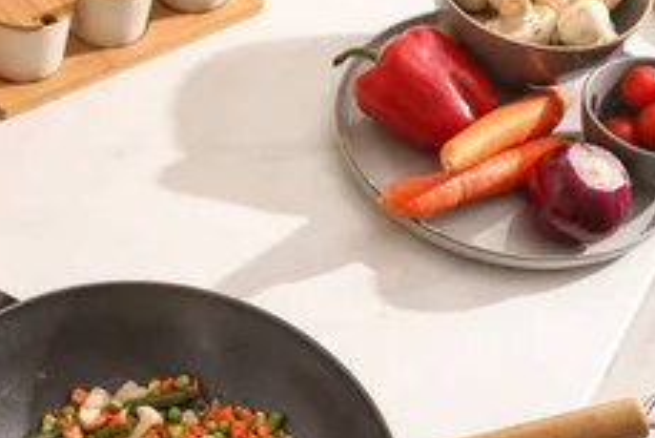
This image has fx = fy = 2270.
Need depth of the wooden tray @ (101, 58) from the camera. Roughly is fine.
~1.9 m
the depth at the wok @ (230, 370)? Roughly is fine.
~1.7 m
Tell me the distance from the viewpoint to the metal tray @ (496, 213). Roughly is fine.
~1.8 m
